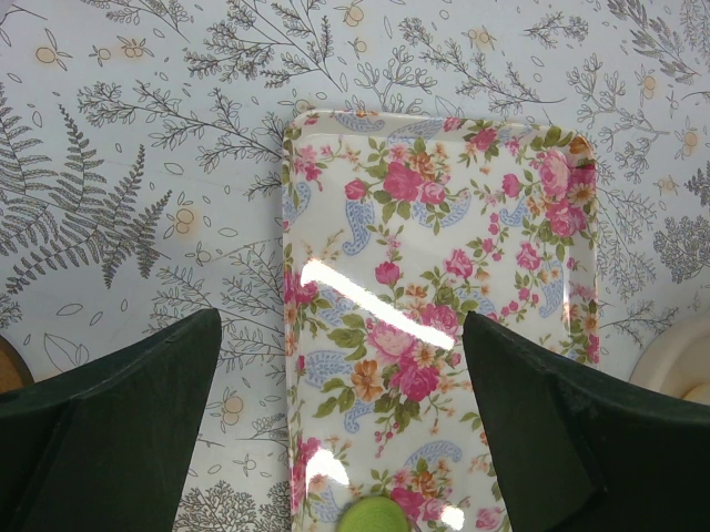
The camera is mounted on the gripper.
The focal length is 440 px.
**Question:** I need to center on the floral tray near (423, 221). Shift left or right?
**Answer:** right

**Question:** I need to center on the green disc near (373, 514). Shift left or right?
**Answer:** right

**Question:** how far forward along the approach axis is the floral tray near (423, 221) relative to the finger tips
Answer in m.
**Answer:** 0.118 m

